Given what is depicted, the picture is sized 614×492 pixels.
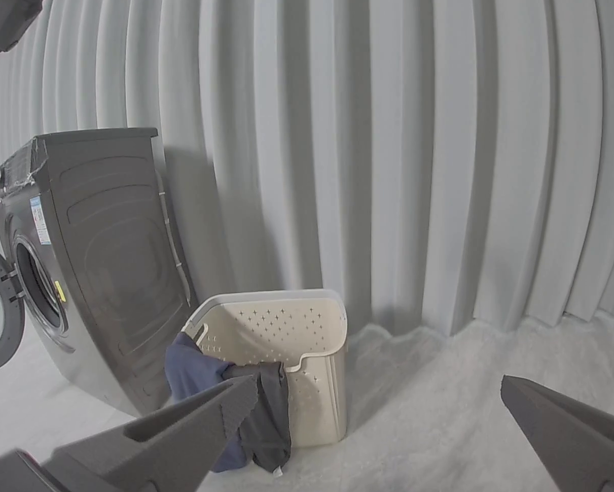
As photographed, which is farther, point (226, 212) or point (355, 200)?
point (226, 212)

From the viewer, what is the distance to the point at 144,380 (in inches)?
28.87

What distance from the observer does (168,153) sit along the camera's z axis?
910mm

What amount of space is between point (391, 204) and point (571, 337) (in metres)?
0.945

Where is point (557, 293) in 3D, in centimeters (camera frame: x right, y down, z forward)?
(95.5, 19.3, 71.5)

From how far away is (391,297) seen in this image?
2.994 ft

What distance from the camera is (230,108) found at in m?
0.835

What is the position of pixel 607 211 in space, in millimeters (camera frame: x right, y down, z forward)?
(1067, -133, 557)

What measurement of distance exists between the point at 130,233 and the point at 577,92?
4.800ft

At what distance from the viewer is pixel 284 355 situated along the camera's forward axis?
2.594ft

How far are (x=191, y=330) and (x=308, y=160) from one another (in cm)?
60.5

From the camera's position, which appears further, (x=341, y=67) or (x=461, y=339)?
(x=461, y=339)

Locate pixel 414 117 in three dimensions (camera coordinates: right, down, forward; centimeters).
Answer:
(30.1, -38.4, 68.0)

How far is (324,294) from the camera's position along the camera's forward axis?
705 millimetres

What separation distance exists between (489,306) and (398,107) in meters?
0.815

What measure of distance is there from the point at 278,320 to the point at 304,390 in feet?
0.834

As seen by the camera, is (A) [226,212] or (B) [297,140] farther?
(A) [226,212]

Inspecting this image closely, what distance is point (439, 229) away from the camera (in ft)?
2.644

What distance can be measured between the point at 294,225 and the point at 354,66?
0.535 m

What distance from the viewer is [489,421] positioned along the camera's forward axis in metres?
0.535

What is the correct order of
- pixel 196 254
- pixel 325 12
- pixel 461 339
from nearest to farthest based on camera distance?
1. pixel 325 12
2. pixel 461 339
3. pixel 196 254

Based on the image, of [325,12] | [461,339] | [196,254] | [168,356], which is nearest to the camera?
[168,356]

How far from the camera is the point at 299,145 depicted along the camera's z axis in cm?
82.5
